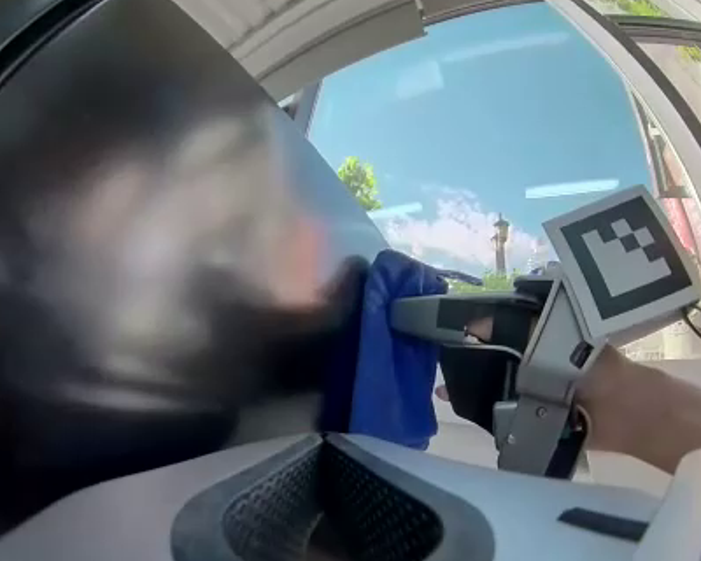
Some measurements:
1. Farther one, the surface at [528, 398] or the cloth @ [391, 353]?
the cloth @ [391, 353]
2. Farther one, the fridge @ [77, 265] or the surface at [195, 360]?
the surface at [195, 360]
3. Farther one, the surface at [405, 312] or the surface at [216, 369]?
the surface at [405, 312]
4. Farther one, the surface at [442, 120] or the surface at [523, 446]?
the surface at [442, 120]
5. So how far away from us is the surface at [412, 83] in this picture? (in mm)
1459 millimetres
6. How far is the fridge @ [77, 265] to the cloth @ [391, 353]? (in mm)
204 millimetres
